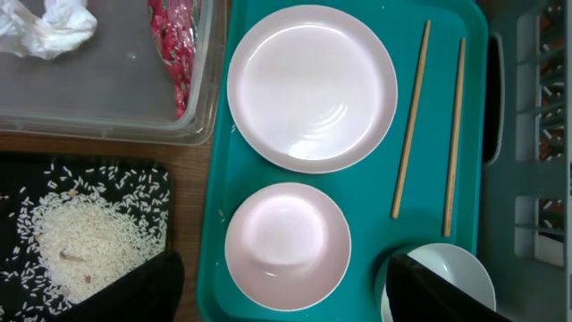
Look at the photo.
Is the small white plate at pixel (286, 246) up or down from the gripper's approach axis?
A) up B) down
B
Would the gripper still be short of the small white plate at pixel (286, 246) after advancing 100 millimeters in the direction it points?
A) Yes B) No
A
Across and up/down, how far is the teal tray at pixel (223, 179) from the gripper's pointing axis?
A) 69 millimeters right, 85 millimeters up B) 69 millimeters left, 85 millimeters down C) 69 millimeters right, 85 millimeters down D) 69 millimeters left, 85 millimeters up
B
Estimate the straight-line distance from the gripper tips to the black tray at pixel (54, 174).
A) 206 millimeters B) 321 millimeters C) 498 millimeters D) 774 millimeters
B
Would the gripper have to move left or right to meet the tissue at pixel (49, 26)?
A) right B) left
B
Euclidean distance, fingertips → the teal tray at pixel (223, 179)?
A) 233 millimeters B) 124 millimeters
A
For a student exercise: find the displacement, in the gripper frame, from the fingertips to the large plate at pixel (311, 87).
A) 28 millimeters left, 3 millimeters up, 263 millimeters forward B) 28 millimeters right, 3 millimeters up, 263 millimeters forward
B
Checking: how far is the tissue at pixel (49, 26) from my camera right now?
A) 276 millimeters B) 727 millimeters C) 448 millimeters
A
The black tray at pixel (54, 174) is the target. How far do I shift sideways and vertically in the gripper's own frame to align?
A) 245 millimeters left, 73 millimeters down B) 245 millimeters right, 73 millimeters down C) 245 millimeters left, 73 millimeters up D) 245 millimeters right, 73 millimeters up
A
